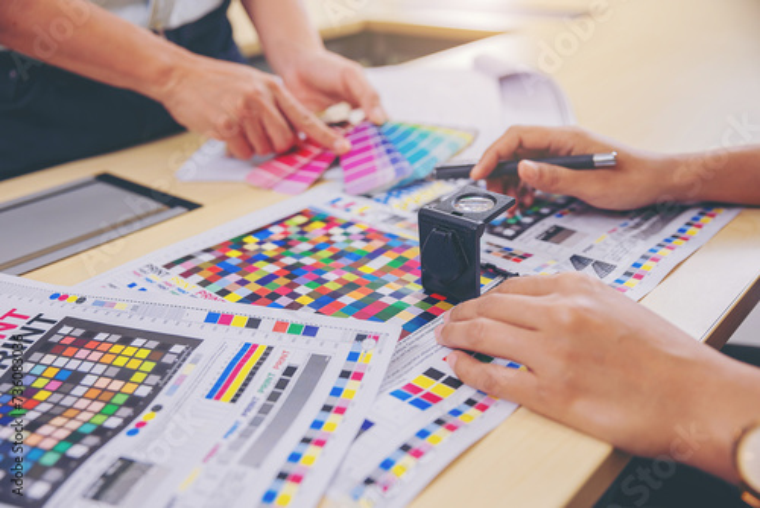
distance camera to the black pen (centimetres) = 65.5
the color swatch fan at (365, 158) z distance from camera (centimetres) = 72.5
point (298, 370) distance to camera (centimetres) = 49.6
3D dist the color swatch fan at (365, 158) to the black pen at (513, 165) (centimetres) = 13.2
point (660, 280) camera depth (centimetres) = 56.7
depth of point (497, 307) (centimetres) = 50.5
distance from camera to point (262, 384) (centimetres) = 48.9
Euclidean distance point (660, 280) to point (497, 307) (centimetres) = 13.0
